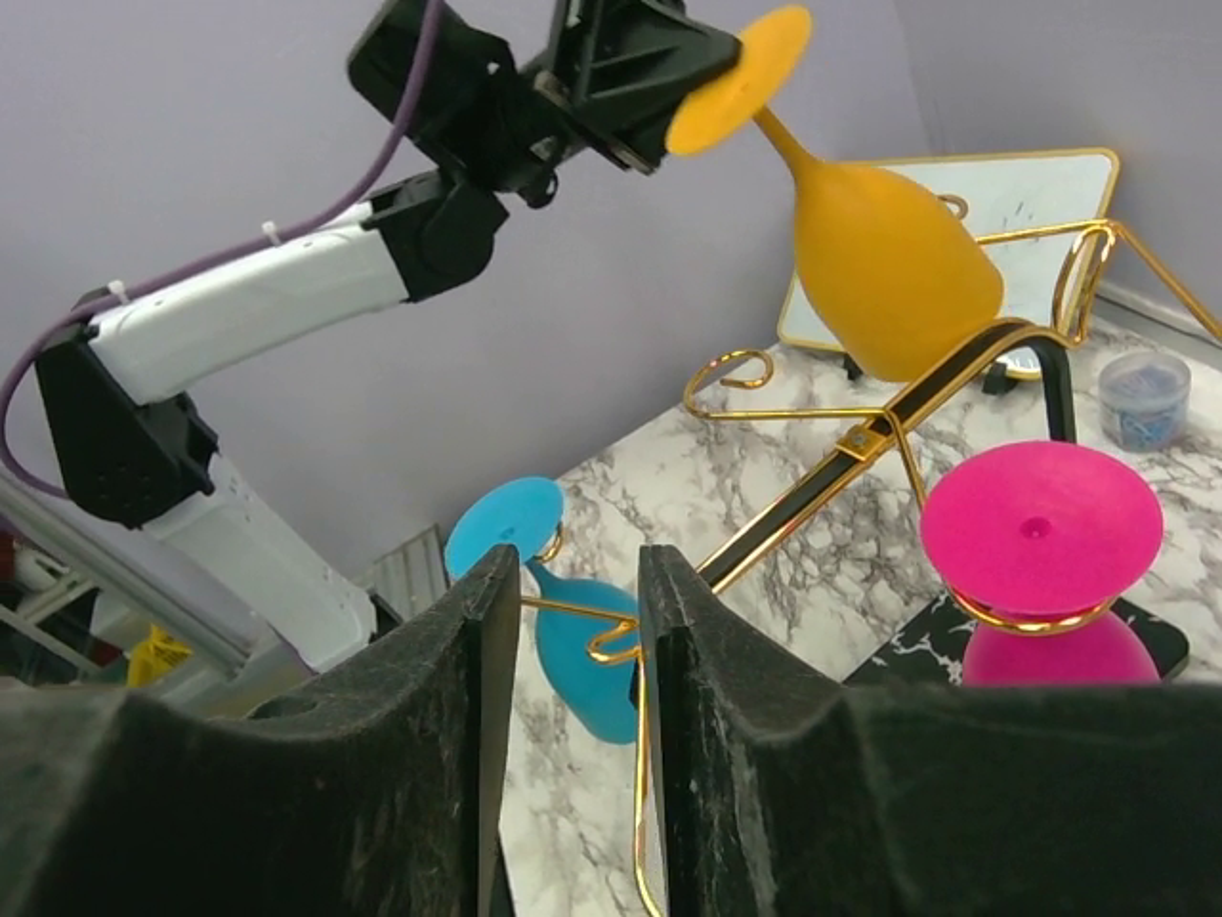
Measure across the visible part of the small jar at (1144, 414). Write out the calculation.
Real span: about 7.9 cm
Endpoints: (1144, 352), (1144, 451)
Apparent span = 451 - 352 = 99 px
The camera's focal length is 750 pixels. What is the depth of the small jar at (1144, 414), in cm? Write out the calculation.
Distance = focal length * real span / apparent span = 750 * 7.9 / 99 = 59.8 cm
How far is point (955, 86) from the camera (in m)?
0.781
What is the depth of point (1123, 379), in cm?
59.4
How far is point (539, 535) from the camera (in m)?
0.394
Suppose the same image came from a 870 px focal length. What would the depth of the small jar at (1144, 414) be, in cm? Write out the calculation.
Distance = focal length * real span / apparent span = 870 * 7.9 / 99 = 69.4 cm
